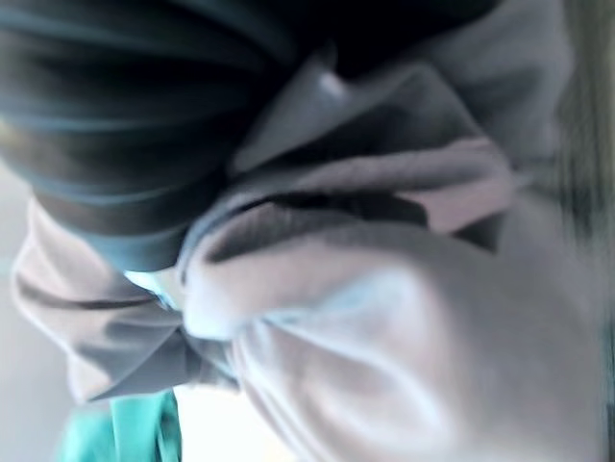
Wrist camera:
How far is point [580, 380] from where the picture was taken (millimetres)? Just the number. 62
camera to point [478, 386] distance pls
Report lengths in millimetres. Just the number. 61
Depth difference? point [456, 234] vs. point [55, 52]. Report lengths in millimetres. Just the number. 25
